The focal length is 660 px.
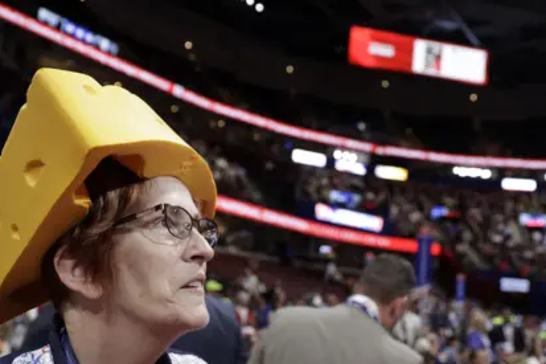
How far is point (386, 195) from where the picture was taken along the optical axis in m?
29.0

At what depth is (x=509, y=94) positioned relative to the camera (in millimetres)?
30869

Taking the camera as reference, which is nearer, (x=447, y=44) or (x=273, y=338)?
(x=273, y=338)

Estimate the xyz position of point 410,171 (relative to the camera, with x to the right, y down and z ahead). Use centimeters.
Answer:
(643, -49, 3043)

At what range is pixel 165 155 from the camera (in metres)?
1.18

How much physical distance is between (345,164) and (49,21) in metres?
14.1

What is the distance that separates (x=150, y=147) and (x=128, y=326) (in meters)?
0.31

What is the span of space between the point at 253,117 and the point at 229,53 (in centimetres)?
326

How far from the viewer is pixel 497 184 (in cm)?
3040

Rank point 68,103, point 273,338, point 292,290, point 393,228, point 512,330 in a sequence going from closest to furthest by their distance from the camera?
point 68,103
point 273,338
point 512,330
point 292,290
point 393,228

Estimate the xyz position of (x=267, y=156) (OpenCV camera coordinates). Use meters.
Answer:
(-0.20, -1.01, 26.68)

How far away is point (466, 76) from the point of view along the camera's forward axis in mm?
26341

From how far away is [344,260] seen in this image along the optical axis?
2458 centimetres

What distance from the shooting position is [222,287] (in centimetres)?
1543

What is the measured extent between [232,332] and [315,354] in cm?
36

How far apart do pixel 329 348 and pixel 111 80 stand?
20.5 metres

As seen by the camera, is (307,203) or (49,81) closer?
(49,81)

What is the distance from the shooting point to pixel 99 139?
1.02 metres

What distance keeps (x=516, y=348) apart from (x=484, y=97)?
20821 millimetres

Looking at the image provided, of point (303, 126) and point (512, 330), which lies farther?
point (303, 126)

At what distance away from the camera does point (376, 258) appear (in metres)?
2.91

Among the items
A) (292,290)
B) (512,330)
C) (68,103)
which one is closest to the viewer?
(68,103)

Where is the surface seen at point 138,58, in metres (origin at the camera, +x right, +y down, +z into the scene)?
(-4.47, -4.08, 22.32)
